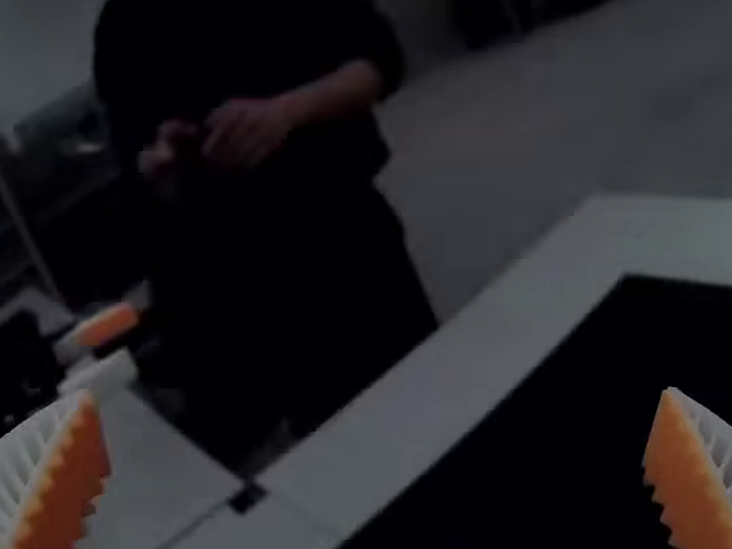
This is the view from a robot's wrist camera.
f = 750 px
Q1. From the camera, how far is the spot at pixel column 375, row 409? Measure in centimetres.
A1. 102.0 cm

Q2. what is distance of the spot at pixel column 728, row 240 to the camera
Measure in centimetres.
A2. 99.9 cm

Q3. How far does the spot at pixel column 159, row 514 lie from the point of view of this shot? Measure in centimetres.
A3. 97.1 cm

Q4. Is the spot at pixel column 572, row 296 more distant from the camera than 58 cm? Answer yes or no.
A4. yes

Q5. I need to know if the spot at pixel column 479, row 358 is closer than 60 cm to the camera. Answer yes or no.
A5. no

